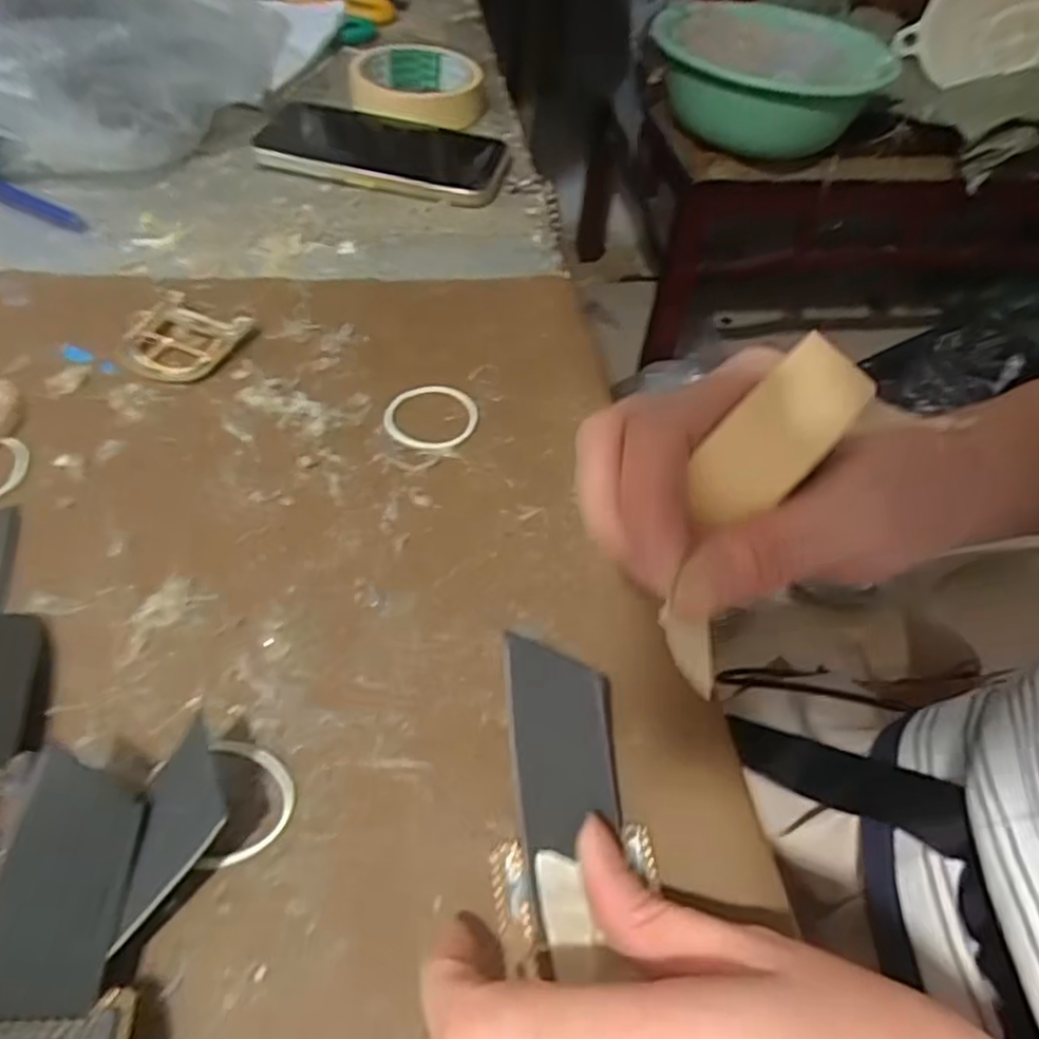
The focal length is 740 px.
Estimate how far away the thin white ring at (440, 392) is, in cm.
33.9
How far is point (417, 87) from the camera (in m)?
0.524
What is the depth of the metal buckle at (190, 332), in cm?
35.5
